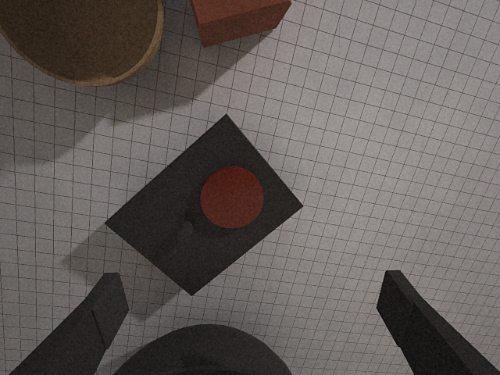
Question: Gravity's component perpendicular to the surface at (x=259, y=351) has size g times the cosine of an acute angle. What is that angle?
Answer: 73°

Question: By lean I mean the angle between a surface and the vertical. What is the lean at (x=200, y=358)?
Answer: 8°

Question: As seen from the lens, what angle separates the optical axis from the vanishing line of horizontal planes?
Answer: 72°

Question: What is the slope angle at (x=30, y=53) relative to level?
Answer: 84°

